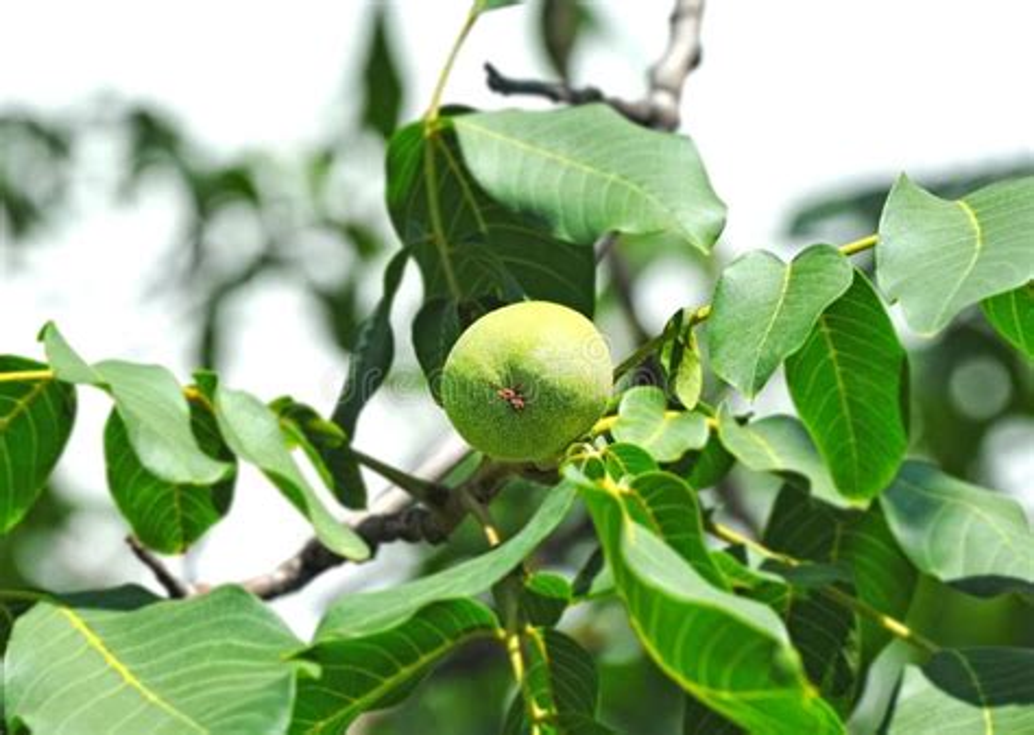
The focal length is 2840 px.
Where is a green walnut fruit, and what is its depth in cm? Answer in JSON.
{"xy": [526, 380], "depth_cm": 68.7}
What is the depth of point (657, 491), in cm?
65.9
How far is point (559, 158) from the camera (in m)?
0.819
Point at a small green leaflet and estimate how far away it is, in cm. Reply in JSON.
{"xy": [592, 175], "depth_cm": 80.8}
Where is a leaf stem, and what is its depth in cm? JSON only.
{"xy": [832, 592], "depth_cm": 76.6}
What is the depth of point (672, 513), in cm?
65.5
